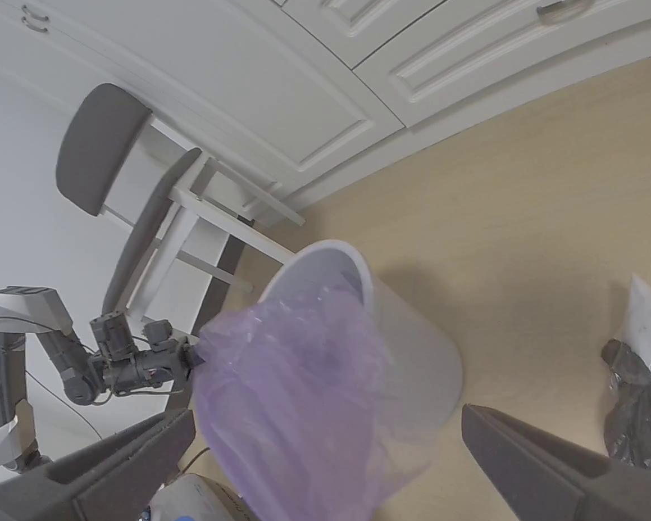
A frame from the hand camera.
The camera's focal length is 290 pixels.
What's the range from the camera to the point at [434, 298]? 47.2 cm
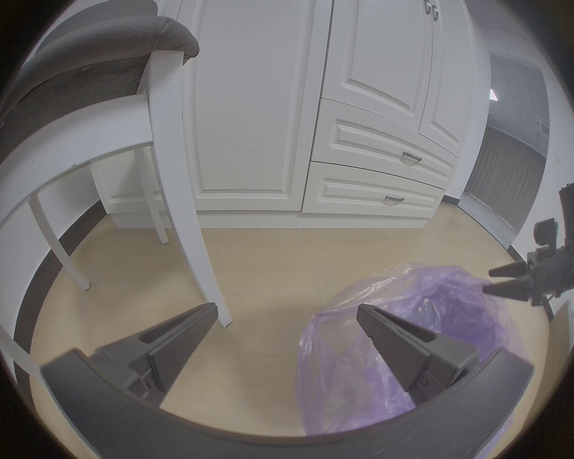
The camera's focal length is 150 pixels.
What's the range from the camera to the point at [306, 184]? 48.5 cm
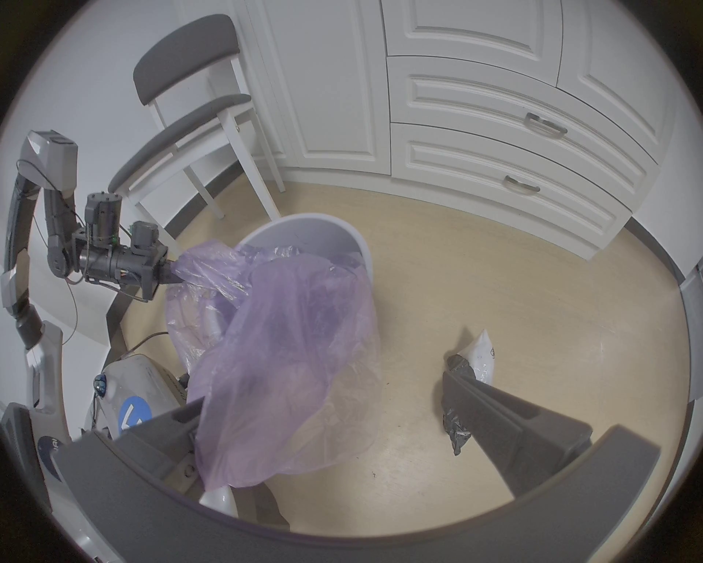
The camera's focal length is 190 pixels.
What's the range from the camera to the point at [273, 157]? 65.1 cm
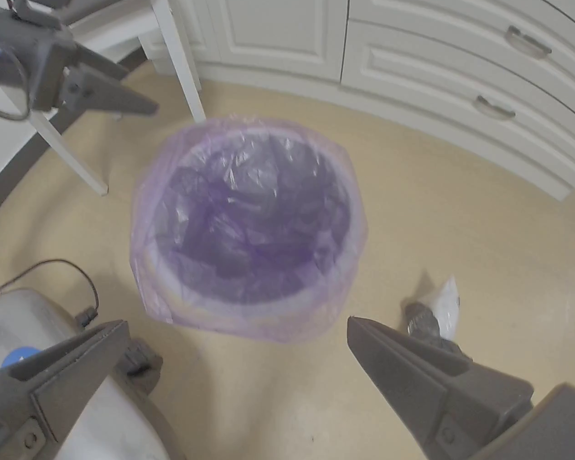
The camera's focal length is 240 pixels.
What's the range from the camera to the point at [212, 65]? 68.5 cm
